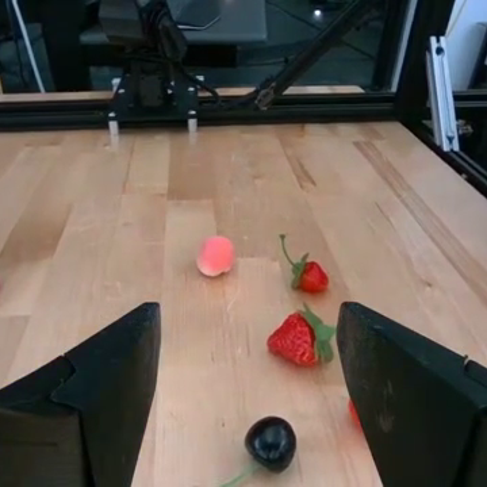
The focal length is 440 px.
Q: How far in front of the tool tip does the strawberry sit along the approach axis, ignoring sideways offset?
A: 13.8 cm ahead.
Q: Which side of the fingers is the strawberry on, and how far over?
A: From here, 4.0 cm to the right.
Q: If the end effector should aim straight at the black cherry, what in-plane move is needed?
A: I'd say 1.8 cm to the right and 10.7 cm down.
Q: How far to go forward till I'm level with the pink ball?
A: 22.0 cm in the pointing direction.
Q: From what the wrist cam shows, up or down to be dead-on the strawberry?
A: Should be down.
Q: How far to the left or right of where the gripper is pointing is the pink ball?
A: 0.8 cm to the left, roughly.
